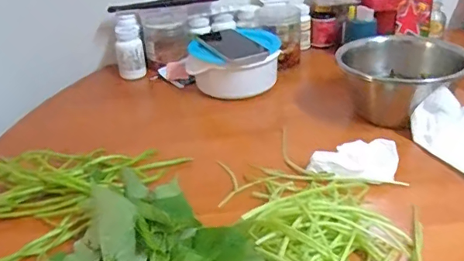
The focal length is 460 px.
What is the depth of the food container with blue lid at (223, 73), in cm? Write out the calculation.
Edge pixels: (185, 64), (278, 64)
Real span ≈ 15.9 cm
Span in the image = 278 - 185 = 93 px
Distance = focal length * real span / span in the image = 460 * 15.9 / 93 = 78.6 cm
